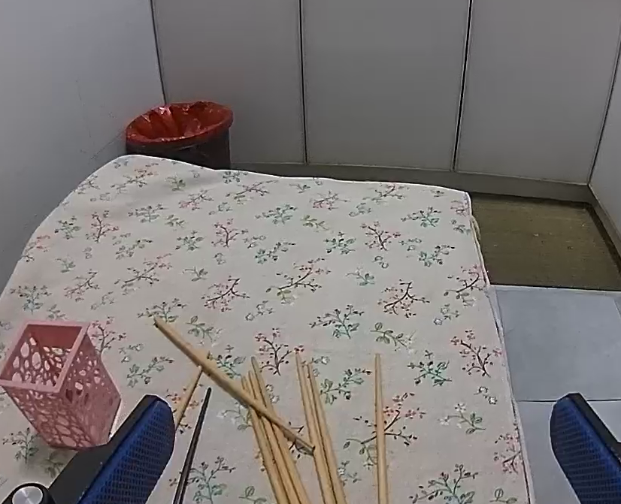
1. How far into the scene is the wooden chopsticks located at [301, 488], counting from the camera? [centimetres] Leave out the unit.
33.1
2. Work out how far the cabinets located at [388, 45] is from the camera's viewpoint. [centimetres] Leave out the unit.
102.1
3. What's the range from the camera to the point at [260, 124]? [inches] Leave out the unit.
47.4
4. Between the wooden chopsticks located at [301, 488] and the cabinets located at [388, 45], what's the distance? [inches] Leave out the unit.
38.8
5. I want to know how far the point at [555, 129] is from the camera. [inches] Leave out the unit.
41.7
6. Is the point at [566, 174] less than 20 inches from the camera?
no
